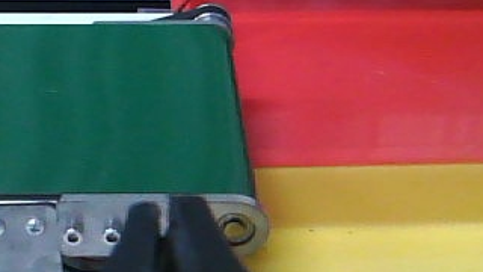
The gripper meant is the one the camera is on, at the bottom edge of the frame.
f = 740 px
sideways move to the red tray seen at (369, 65) = Right: 136 mm
the red tray seen at (369, 65) distance along gripper axis = 378 mm
